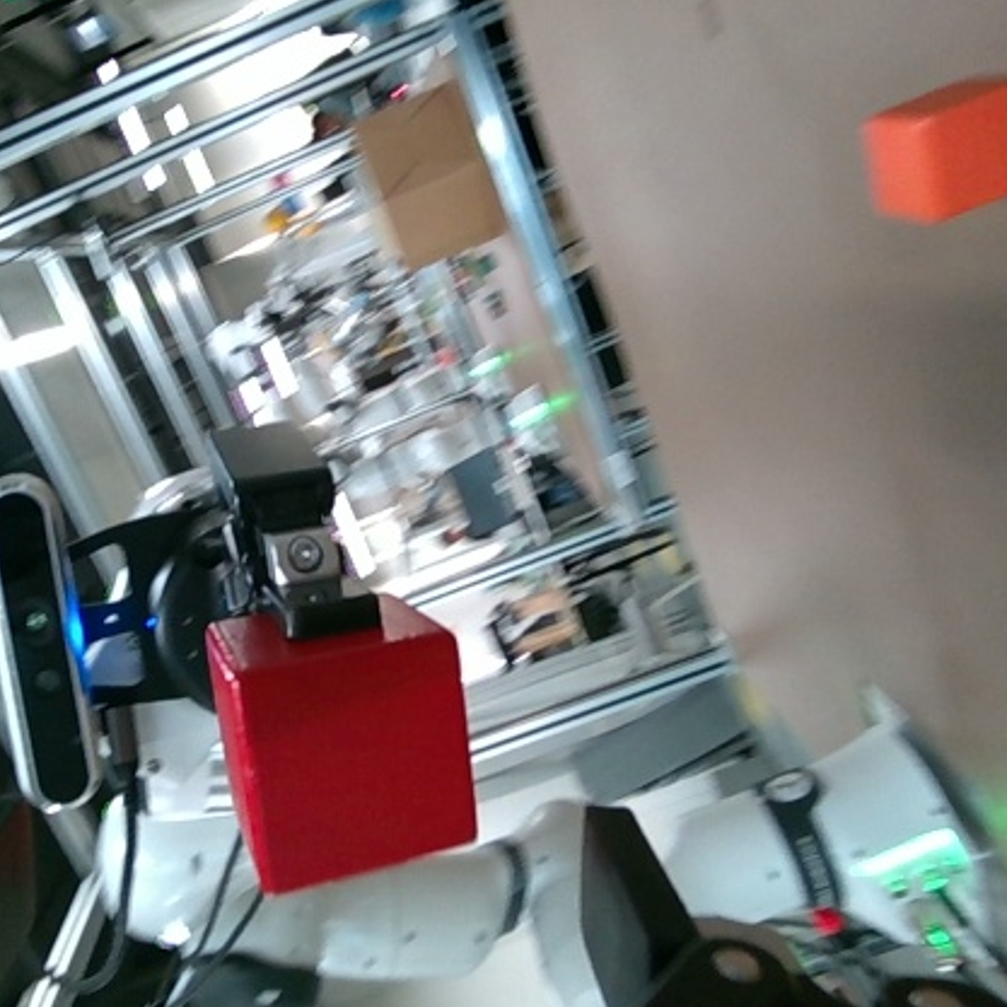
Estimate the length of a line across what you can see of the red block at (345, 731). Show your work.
Actual span: about 3.6 cm
Endpoints: (329, 638), (370, 869)
Apparent span = sqrt((370 - 329)^2 + (869 - 638)^2) = 235 px
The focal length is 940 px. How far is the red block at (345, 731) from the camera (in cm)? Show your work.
Distance = focal length * actual span / apparent span = 940 * 3.6 / 235 = 14.4 cm
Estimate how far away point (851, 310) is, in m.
0.657
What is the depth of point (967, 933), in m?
0.805
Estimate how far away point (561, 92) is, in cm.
120.3
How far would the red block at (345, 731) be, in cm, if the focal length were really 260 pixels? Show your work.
Distance = focal length * actual span / apparent span = 260 * 3.6 / 235 = 4.0 cm
